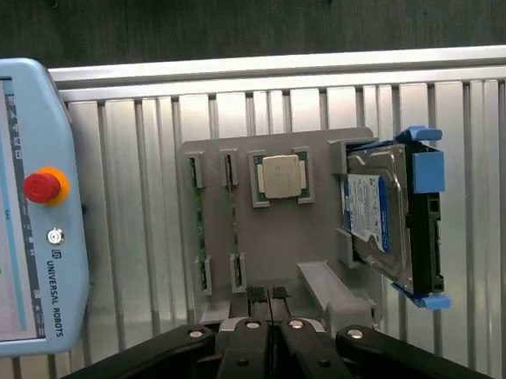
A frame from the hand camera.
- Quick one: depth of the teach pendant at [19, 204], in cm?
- 34 cm
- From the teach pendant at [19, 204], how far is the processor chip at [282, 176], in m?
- 0.26 m
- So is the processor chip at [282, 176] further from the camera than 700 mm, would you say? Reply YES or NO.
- NO
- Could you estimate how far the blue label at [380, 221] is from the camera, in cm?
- 27 cm
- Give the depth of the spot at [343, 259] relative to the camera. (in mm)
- 354 mm
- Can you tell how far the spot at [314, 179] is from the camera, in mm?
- 369 mm
